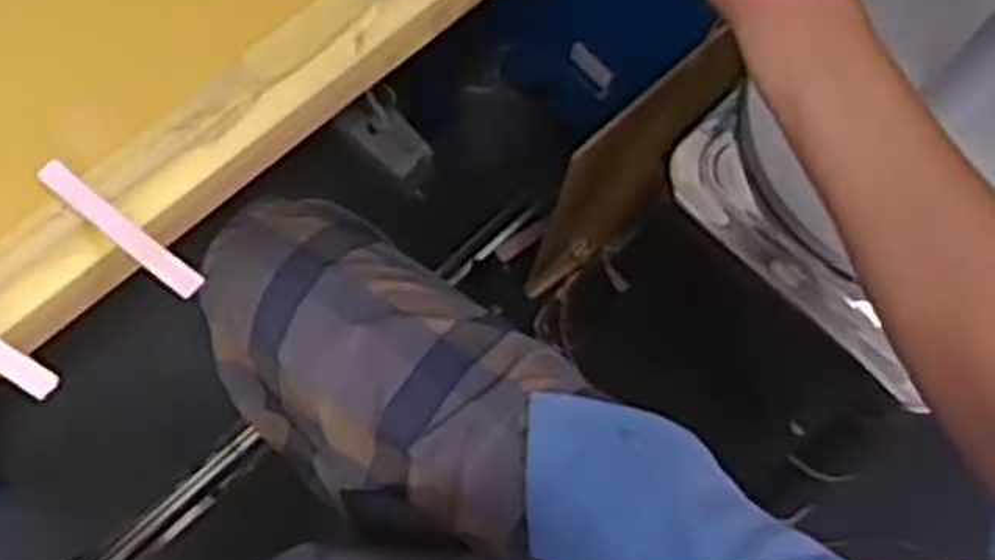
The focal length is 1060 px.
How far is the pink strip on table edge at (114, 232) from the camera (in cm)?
40.4
